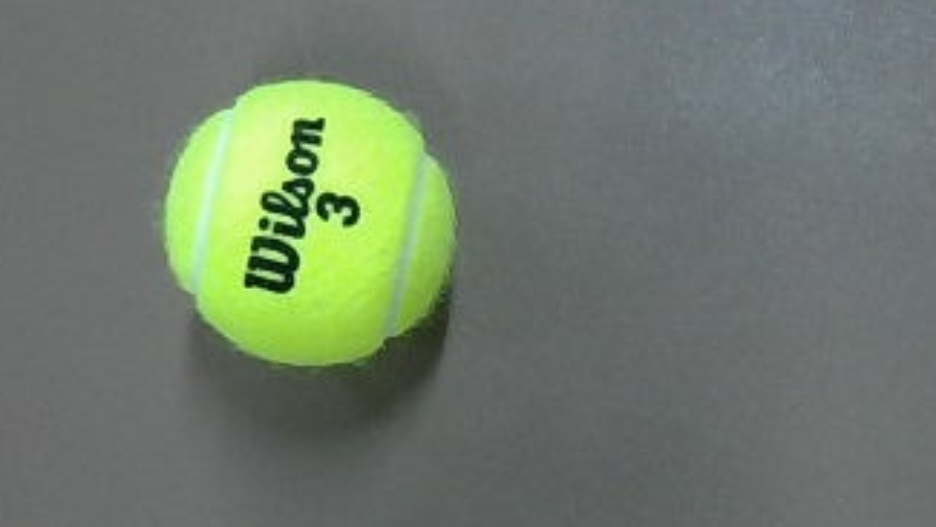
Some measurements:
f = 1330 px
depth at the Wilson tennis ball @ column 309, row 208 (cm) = 30
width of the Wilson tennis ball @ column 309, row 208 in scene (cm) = 7
